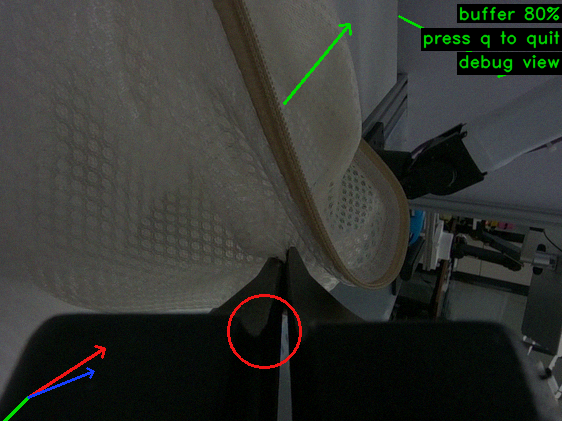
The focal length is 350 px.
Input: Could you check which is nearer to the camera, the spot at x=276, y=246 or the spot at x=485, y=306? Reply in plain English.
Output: Looks like the spot at x=276, y=246.
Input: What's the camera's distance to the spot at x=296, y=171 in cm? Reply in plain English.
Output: Estimated at 13.7 cm.
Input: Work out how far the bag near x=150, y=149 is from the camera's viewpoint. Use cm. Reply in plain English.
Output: Its depth is about 14.9 cm.
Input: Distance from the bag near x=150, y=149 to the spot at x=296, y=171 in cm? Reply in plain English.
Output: My estimate is 6.5 cm.
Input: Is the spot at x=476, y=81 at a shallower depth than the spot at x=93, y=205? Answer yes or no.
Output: No.
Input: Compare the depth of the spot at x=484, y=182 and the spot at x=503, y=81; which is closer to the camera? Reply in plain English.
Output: The closer one is the spot at x=503, y=81.
